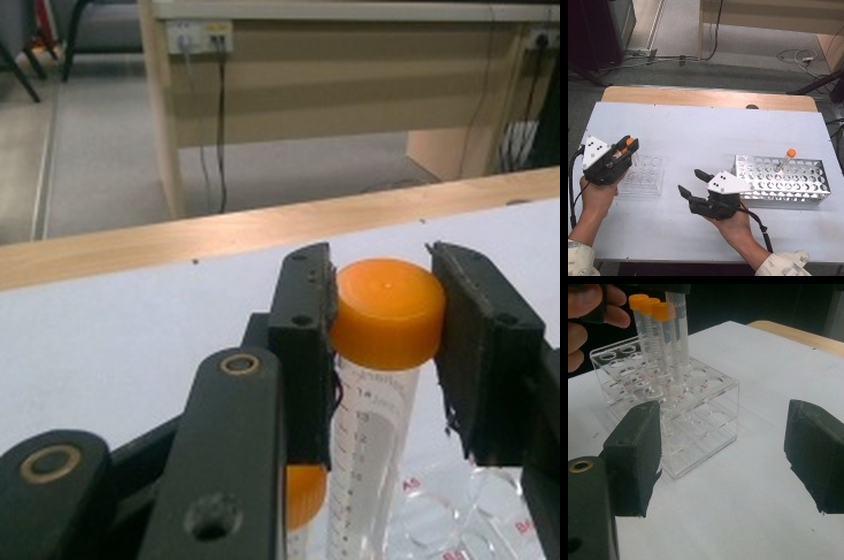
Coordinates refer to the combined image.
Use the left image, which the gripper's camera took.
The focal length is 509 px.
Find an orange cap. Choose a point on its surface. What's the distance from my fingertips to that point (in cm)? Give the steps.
Where the fingertips would meet: pixel (371, 313), depth ≈ 11.4 cm
Orange cap: pixel (388, 313), depth ≈ 8.6 cm
Ahead = object depth - fingertip depth = 8.6 - 11.4 = -2.8 cm
Right of the fingertips ≈ 0.1 cm
Down from the fingertips ≈ -0.2 cm
Straight-line distance = sqrt(ahead^2 + right^2 + down^2) = sqrt((-2.8)^2 + 0.1^2 + (-0.2)^2) = 2.8 cm
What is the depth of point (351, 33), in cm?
148.3
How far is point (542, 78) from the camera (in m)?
1.767
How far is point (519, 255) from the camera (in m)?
0.411
